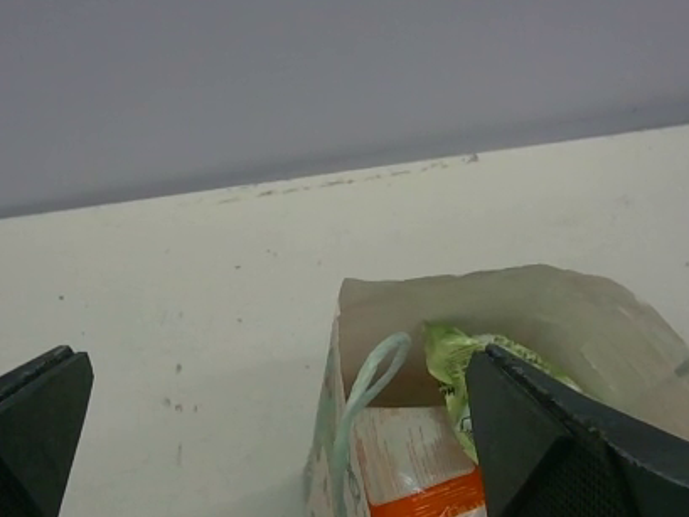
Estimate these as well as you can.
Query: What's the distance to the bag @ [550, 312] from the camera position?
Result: 34.7 centimeters
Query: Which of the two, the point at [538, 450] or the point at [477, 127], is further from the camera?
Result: the point at [477, 127]
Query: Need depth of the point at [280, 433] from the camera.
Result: 53.3 centimeters
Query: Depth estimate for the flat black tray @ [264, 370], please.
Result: flat black tray not visible
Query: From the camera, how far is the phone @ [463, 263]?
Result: not in view
